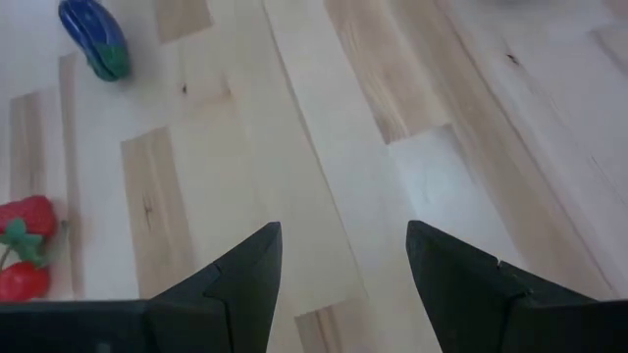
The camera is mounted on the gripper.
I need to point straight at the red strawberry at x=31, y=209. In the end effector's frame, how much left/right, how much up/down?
left 7.5 inches and down 1.3 inches
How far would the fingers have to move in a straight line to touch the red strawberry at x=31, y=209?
8.3 inches
